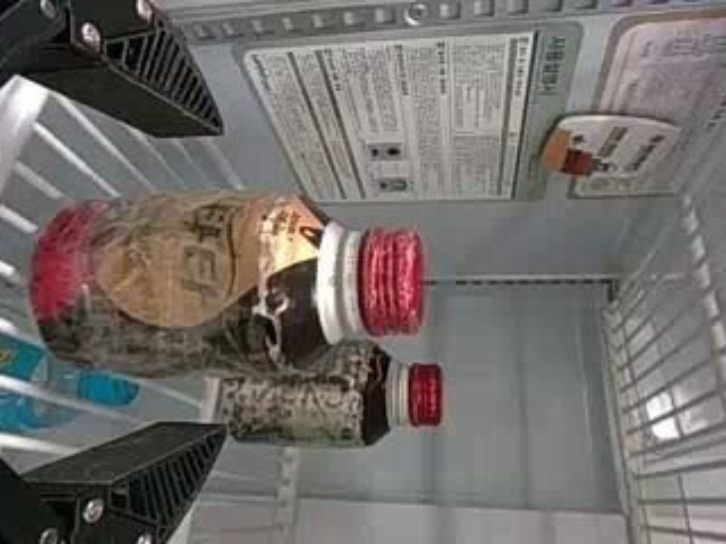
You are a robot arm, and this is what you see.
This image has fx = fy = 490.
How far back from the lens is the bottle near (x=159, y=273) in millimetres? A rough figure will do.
around 157 millimeters
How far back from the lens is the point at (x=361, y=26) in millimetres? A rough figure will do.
around 220 millimeters
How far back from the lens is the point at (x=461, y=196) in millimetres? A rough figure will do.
around 331 millimeters
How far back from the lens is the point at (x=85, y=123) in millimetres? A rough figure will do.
around 202 millimeters
